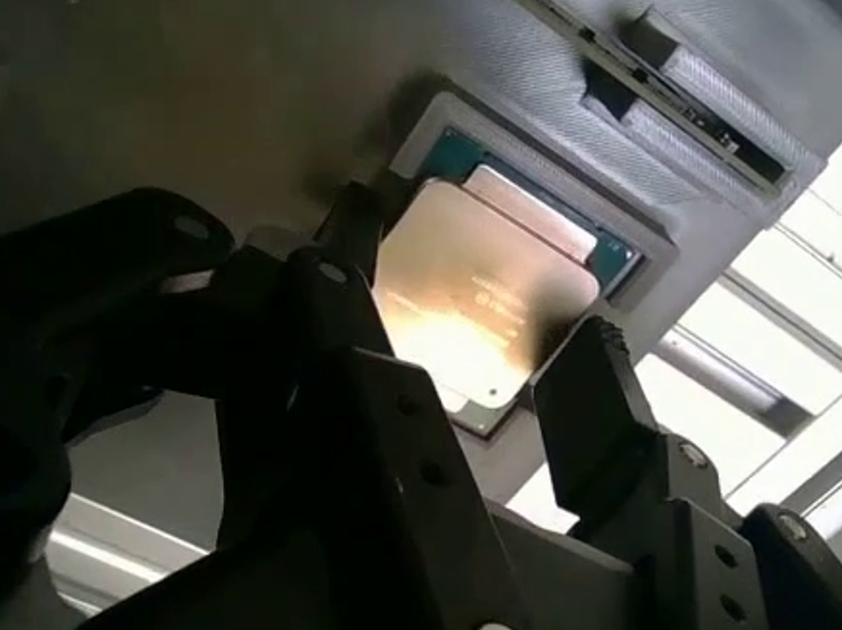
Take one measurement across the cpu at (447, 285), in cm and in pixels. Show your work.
True size: about 4.2 cm
Edge pixels: (386, 237), (543, 362)
Size in the image = sqrt((543 - 386)^2 + (362 - 237)^2) = 201 px
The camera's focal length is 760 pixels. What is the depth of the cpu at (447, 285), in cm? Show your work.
Depth = focal length * true size / size in the image = 760 * 4.2 / 201 = 15.9 cm
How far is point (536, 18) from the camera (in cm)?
13.8
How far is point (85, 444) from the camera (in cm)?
18.3
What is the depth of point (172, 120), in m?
0.145
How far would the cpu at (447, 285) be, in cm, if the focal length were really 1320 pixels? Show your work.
Depth = focal length * true size / size in the image = 1320 * 4.2 / 201 = 27.6 cm
